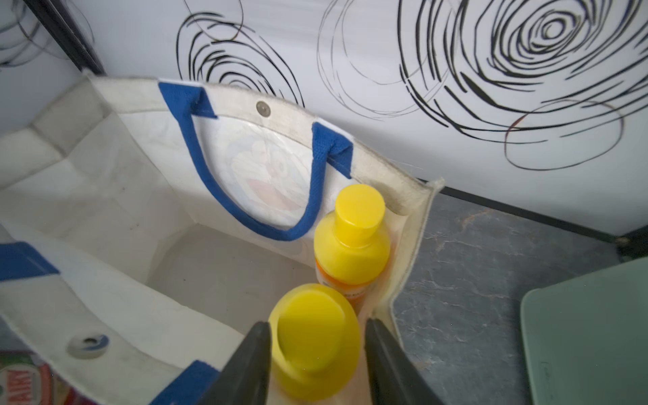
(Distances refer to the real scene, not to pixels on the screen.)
dist the point at (525,230) to the point at (185,349) = 50.3 cm
the point at (62,286) → the point at (440,80) length = 44.1 cm
the point at (248,301) distance from the point at (314,51) = 37.9 cm
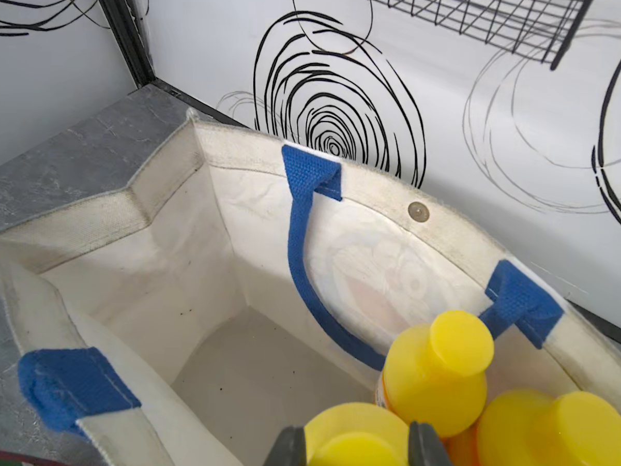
dist the point at (190,60) to the point at (367,294) = 56.3 cm
the point at (337,416) → the point at (5,464) length = 27.9 cm
the point at (492,320) distance from the point at (527,39) = 26.9 cm
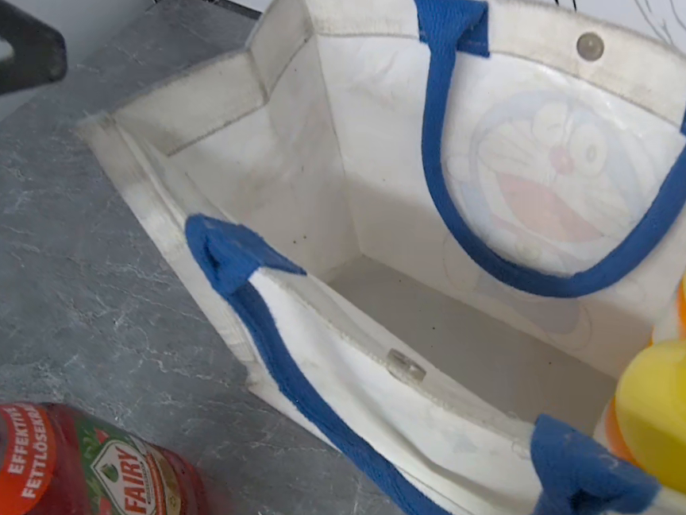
dist the point at (207,358) to the point at (260,171) = 20.6 cm
the point at (386,32) → the point at (154,453) length = 27.5 cm
the point at (498,25) distance from the point at (510,348) = 22.7 cm
